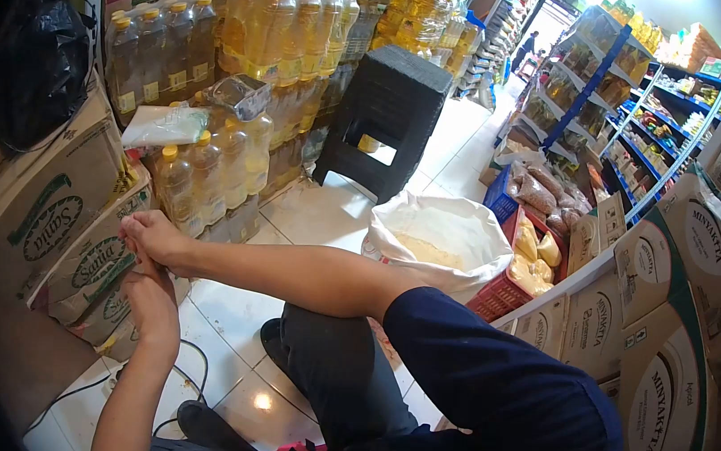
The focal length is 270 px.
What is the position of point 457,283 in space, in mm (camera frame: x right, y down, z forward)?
(186, 114, 499)

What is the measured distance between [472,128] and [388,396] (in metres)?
2.076

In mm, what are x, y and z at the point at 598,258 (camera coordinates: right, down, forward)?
(612, 94, 503)

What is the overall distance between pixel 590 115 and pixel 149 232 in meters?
2.308

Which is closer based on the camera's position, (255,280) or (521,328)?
(255,280)

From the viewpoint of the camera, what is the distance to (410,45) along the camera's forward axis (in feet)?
3.150

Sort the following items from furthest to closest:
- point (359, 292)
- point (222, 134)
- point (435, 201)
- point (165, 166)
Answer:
point (435, 201)
point (222, 134)
point (165, 166)
point (359, 292)

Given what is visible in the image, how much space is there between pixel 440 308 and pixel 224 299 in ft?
2.350

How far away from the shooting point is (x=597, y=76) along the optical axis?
3.694ft

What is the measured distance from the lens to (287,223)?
3.166 ft

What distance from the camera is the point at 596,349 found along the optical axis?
370mm

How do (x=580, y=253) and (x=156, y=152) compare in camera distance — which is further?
(x=580, y=253)

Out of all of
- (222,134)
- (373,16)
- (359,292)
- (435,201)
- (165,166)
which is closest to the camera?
(359,292)

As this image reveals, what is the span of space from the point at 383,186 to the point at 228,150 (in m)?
0.604

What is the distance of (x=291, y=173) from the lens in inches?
40.83

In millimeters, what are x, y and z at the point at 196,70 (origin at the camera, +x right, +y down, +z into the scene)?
(-382, -346, 466)

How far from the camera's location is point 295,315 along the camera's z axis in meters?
0.321

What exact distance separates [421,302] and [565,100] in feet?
6.559

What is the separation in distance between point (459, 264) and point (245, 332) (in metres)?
0.686

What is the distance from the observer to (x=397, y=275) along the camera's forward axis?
0.970 ft

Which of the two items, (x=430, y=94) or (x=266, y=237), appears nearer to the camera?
(x=430, y=94)

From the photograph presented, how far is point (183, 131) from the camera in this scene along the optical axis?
15.50 inches

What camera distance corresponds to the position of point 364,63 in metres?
0.726
